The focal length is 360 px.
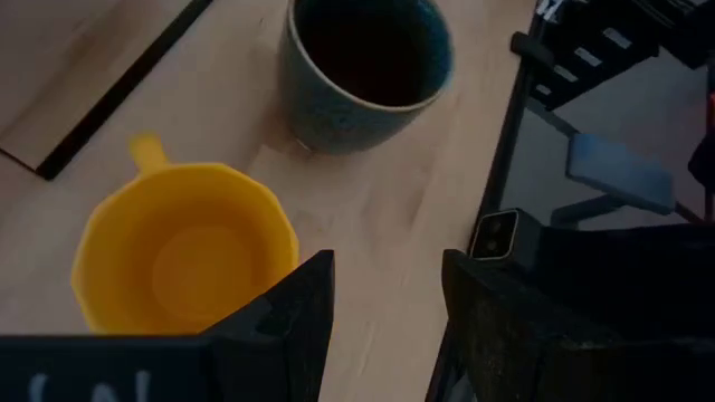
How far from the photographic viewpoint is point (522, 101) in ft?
1.31

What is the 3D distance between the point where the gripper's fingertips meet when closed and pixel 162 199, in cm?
12.8

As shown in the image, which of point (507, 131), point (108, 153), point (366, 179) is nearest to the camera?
point (108, 153)

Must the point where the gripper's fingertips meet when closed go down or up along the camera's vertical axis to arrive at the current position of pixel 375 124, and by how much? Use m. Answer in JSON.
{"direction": "up", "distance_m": 0.064}

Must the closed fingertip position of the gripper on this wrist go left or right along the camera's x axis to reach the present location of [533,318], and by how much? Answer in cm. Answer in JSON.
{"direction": "right", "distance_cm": 2.1}

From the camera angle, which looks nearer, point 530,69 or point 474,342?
point 474,342

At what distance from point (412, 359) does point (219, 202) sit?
19.3 cm

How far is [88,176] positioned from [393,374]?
0.25m

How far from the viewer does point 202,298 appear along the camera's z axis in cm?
23.3

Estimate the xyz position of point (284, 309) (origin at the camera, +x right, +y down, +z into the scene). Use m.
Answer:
(-0.014, 0.020, 0.067)

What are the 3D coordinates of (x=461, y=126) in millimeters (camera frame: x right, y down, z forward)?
(100, -76, 356)

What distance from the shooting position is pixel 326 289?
8.9 cm

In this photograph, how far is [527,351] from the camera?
0.204ft

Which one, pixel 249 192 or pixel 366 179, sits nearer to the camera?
pixel 249 192

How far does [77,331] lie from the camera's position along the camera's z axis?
0.21 metres

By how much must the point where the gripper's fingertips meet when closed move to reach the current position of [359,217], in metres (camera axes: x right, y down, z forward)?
(-0.011, -0.009, 0.185)

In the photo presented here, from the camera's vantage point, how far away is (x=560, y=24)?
48.0cm

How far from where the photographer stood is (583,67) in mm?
581

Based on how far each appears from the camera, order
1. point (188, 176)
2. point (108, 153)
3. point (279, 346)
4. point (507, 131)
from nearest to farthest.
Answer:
point (279, 346) → point (188, 176) → point (108, 153) → point (507, 131)

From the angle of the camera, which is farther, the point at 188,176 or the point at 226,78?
the point at 226,78

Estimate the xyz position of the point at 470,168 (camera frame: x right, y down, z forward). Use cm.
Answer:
(10.7, -3.5, 34.9)

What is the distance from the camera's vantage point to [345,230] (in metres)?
0.29

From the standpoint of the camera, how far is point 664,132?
76.79 inches

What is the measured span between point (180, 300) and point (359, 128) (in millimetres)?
155

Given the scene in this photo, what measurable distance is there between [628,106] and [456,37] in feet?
6.59

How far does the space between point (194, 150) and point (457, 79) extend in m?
0.26

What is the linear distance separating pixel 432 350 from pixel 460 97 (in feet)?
0.79
